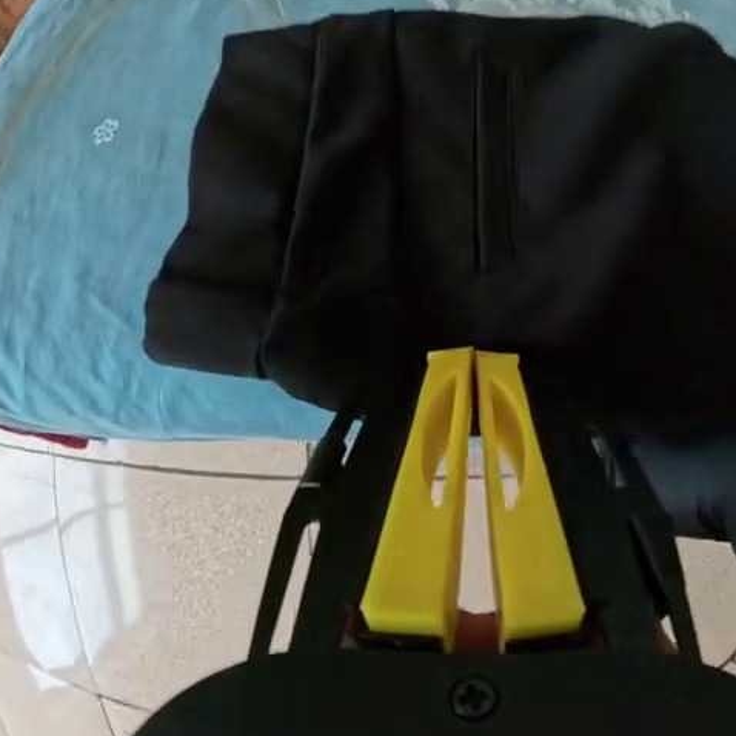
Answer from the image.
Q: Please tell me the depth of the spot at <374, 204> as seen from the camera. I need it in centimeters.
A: The spot at <374, 204> sits about 31.0 centimeters away.
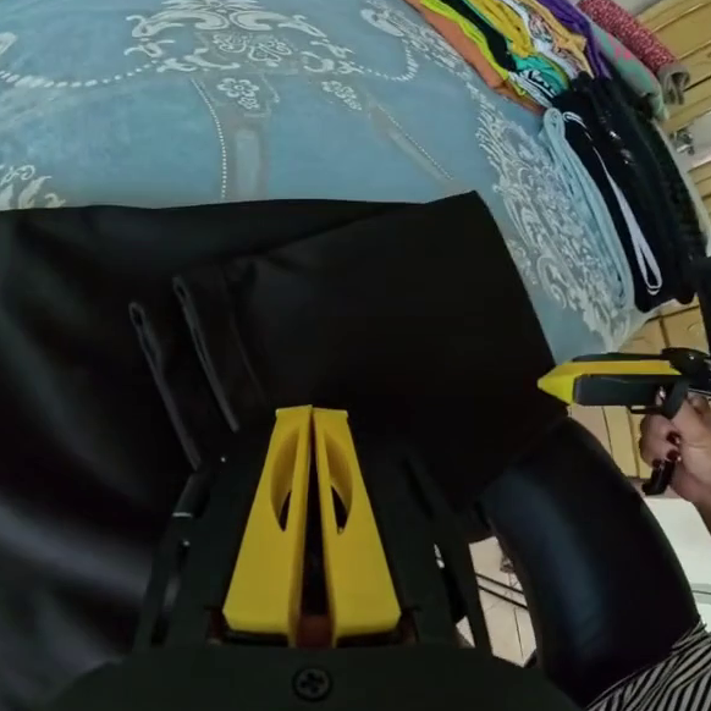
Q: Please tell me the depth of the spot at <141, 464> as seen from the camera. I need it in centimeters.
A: The spot at <141, 464> sits about 21.3 centimeters away.
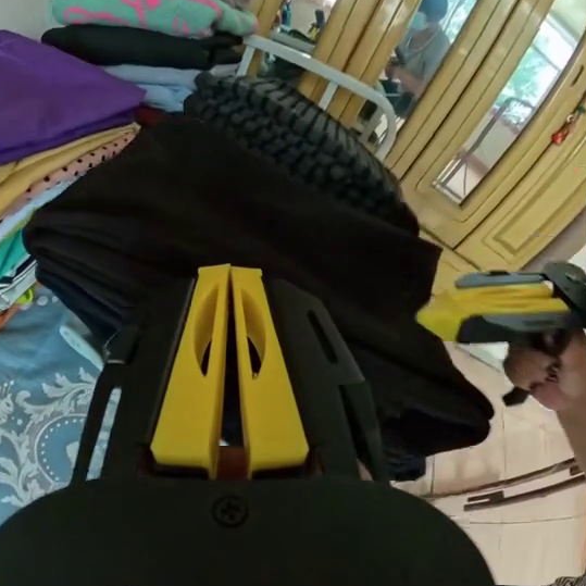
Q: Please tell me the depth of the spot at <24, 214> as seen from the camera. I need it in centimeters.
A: The spot at <24, 214> sits about 26.2 centimeters away.
